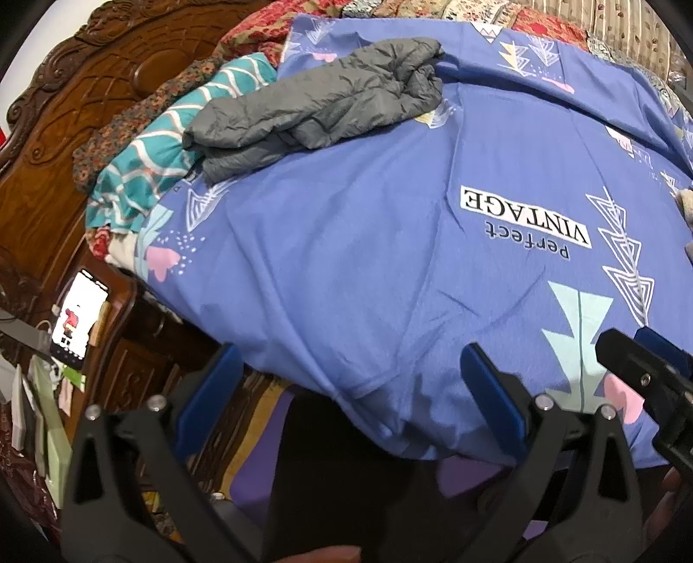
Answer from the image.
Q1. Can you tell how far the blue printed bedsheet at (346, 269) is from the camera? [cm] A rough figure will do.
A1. 24 cm

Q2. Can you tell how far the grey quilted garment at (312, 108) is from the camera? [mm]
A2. 329 mm

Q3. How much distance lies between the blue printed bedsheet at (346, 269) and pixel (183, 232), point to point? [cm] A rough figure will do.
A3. 26 cm

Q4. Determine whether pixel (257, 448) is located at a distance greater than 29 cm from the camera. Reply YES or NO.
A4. YES

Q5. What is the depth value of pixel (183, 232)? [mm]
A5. 324 mm

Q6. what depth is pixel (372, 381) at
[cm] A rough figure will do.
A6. 18 cm

